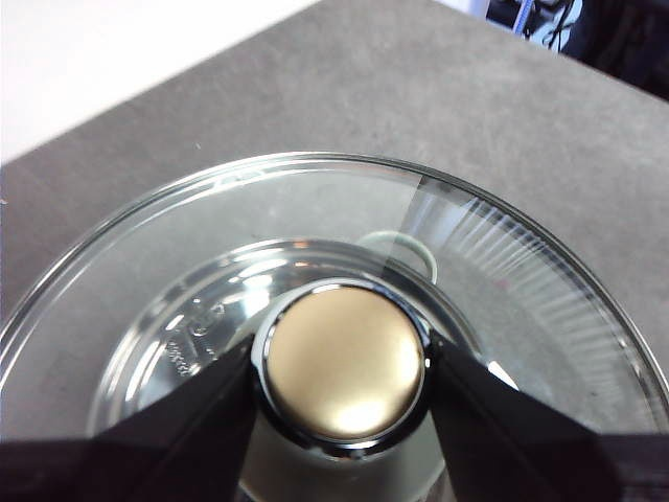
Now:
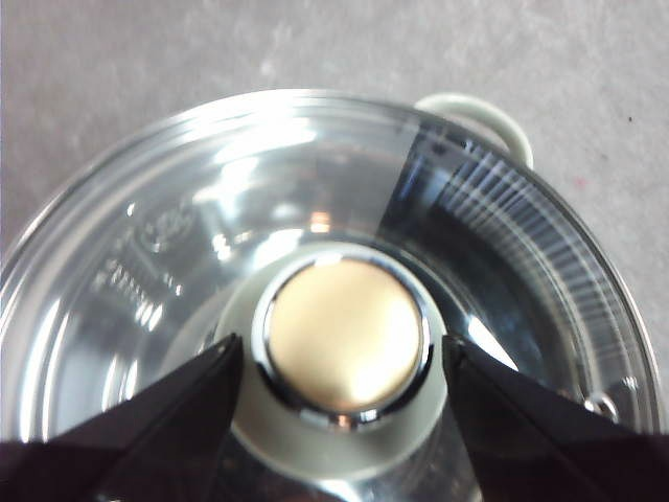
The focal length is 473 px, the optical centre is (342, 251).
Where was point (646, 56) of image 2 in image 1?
[553, 188]
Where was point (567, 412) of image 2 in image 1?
on the gripper
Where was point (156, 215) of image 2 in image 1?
[201, 312]
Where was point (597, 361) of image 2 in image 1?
hidden
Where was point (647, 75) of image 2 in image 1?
[554, 202]
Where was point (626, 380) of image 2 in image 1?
hidden
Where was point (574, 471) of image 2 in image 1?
on the gripper
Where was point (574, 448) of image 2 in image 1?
on the gripper
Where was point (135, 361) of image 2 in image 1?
hidden
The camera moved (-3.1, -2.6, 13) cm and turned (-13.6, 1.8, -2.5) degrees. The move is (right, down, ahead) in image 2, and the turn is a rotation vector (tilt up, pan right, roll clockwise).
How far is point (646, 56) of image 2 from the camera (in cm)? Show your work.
Match in image 1: (553, 188)
Lens distortion: small
With the camera's turn undone = (553, 188) rotated by (13.6, -1.8, 2.5) degrees = (553, 79)
Disparity in x = 553 - 646 = -93 px
Pixels from centre = 553 - 342 = 211 px
Depth = (focal length × move right - pixels from centre × move ahead) / disparity = (473 × (-3.1) - 211 × 13) / (-93) = (-1466.3 - 2743) / (-93) = -4209.3 / (-93) = 45.3 cm
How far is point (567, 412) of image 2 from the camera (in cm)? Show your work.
Match in image 1: it moves with the camera, so can't triangulate
Depth ≈ 8.6 cm
